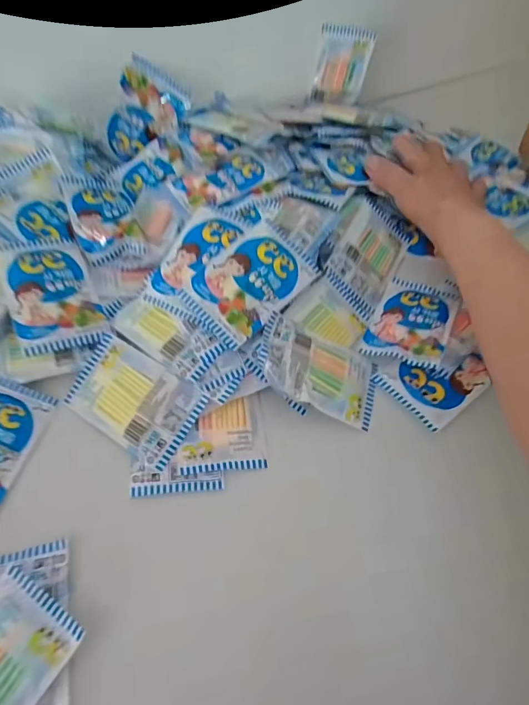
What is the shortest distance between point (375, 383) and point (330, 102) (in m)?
0.385

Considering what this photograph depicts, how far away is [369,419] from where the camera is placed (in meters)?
0.339

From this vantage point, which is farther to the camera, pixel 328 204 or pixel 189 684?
pixel 328 204

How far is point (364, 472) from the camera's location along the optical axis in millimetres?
324

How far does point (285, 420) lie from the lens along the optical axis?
0.340 m

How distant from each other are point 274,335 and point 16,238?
229 mm

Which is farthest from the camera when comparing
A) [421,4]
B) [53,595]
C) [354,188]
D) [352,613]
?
[421,4]

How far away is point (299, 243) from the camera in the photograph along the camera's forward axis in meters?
0.365

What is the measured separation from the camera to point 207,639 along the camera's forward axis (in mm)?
289

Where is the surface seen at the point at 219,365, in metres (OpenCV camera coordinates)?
(-0.034, 0.010, 0.331)

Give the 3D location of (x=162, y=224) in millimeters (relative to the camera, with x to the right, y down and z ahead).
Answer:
(-94, -118, 402)

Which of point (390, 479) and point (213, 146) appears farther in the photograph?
point (213, 146)

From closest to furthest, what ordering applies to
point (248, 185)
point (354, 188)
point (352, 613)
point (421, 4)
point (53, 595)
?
1. point (53, 595)
2. point (352, 613)
3. point (248, 185)
4. point (354, 188)
5. point (421, 4)

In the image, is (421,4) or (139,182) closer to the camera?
(139,182)

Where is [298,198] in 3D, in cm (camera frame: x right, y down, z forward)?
(3.1, -13.8, 39.0)

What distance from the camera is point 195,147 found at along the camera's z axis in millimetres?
418

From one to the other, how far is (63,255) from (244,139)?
0.199 meters

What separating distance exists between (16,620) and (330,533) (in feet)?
0.665

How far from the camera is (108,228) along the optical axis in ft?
1.252

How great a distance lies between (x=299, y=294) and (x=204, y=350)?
0.094 m

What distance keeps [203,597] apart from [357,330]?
23.6cm

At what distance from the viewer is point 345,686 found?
0.914 ft

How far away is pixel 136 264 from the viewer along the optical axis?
389mm
